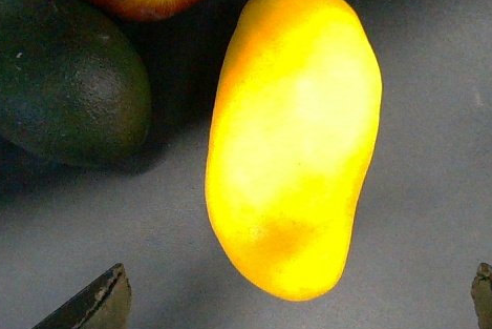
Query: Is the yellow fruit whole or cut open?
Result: It looks whole, with no cuts showing.
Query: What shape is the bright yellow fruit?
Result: It is a long, rounded oval with a slight curve on one side.
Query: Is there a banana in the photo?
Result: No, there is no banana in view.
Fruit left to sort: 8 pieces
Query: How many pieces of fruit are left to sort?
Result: There are 8 pieces of fruit left to sort.
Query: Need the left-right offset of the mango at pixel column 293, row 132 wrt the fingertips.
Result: Right by 0.3cm
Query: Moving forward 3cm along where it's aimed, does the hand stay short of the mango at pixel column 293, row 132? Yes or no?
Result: Yes
